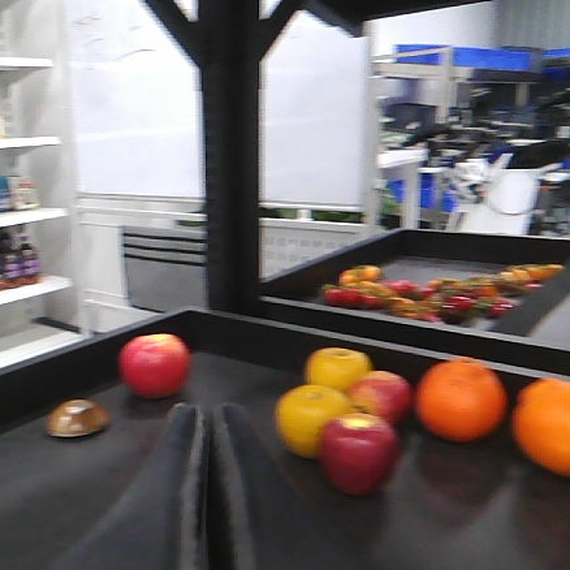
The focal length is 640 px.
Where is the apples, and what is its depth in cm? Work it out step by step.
Pixel: (156, 363)
Opposite edges: (119, 365), (190, 365)
Size in the image = 190 − 119 = 71 px
Physical size ≈ 9.8 cm
Distance = focal length × physical size ÷ size in the image = 640 × 9.8 ÷ 71 = 88.3 cm
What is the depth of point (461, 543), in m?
0.569
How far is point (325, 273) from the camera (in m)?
1.390
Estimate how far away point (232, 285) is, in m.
1.069
